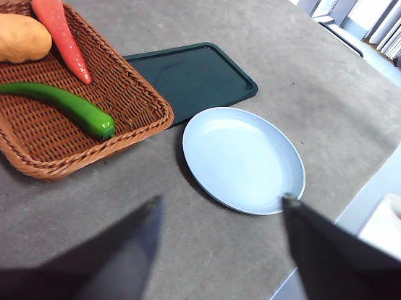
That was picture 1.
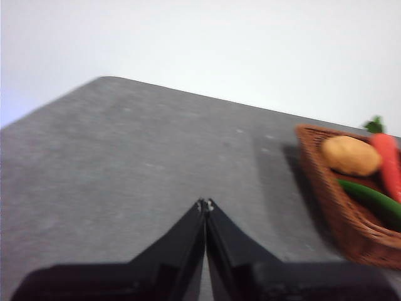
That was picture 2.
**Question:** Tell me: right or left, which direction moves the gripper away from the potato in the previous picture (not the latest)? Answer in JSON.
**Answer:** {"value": "right"}

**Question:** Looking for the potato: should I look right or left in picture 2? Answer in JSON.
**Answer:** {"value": "right"}

